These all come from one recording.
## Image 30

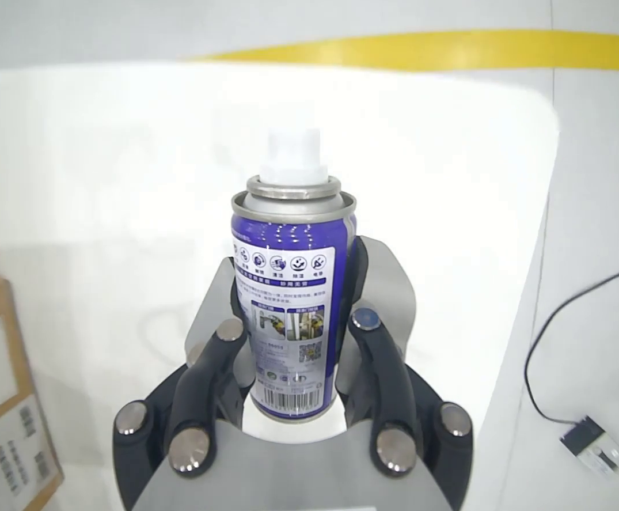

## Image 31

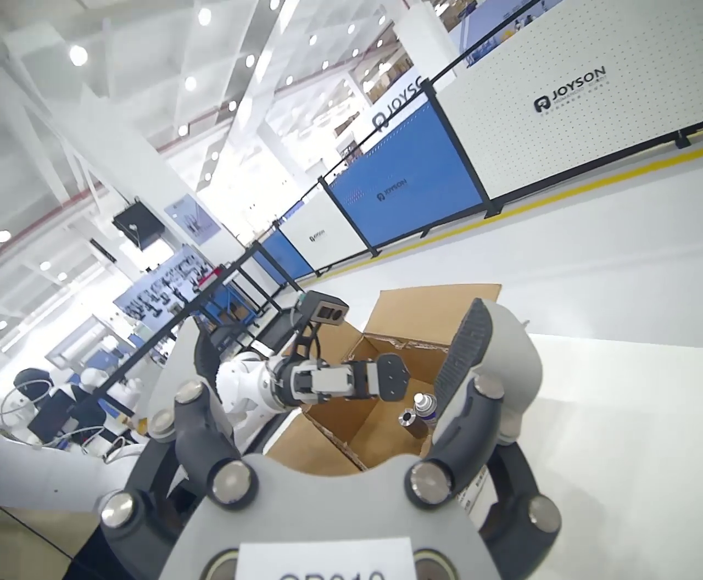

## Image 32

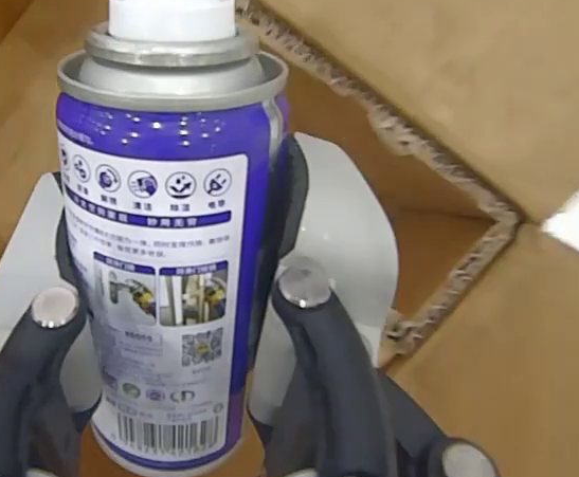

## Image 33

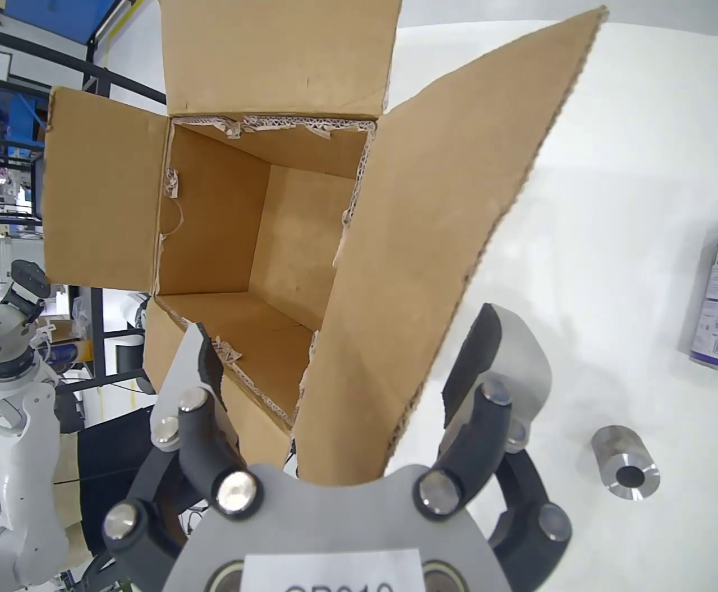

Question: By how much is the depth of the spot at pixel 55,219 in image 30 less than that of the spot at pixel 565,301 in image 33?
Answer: 1.3 inches

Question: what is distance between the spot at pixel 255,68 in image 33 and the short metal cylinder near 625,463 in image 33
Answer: 15.8 inches

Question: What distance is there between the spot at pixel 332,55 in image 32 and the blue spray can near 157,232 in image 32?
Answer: 4.5 inches

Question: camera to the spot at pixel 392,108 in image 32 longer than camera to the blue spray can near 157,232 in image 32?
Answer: Yes

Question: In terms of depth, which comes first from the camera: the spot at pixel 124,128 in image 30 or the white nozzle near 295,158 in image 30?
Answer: The white nozzle near 295,158 in image 30

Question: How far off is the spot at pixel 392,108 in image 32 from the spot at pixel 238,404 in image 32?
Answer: 4.3 inches

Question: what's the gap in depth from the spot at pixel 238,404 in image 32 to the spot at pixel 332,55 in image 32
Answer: 2.2 inches

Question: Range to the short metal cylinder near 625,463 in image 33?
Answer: 6.9 inches

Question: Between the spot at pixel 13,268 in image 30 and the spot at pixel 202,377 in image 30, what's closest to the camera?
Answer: The spot at pixel 202,377 in image 30

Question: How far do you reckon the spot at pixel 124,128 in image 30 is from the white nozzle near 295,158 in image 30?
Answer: 6.3 inches

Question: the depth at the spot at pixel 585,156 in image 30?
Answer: 26.5 inches

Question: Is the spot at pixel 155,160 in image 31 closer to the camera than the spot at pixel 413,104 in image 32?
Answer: No

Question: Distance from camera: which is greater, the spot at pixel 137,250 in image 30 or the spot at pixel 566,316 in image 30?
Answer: The spot at pixel 566,316 in image 30

